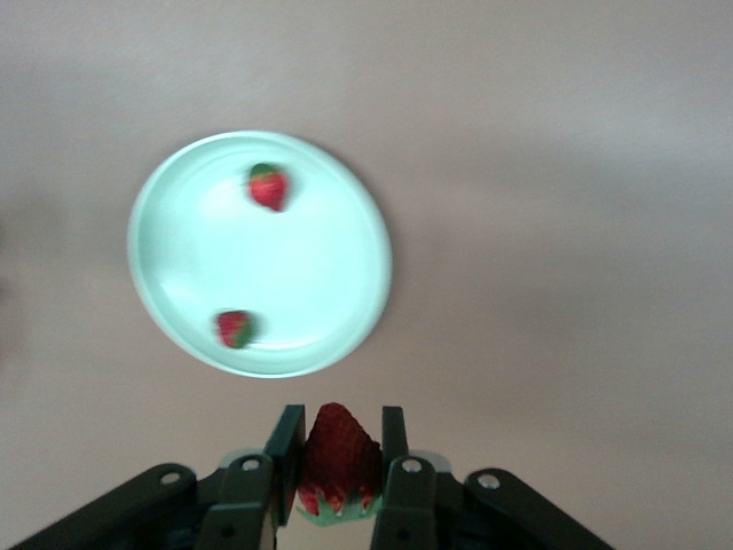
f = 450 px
depth from camera for the surface at (545, 17)
Answer: roughly 300 mm
What's the range from the camera to the plate @ (308, 268)?
Answer: roughly 363 mm
how far away is the surface at (78, 80) from the camera in this shot
Answer: roughly 328 mm
does the surface at (308, 73) sit further than 230 mm away from the lens
(yes/no)
Answer: yes
In terms of distance to the camera, which is greater: the surface at (31, 34) or the surface at (632, 449)?
Answer: the surface at (632, 449)
The surface at (343, 364) is less than 200 mm from camera, true? (yes/no)
Answer: no
what's the real distance the surface at (308, 73) to the plate @ (308, 268)
Answer: roughly 146 mm
How far does the camera sit from the surface at (683, 40)?
Answer: roughly 301 mm
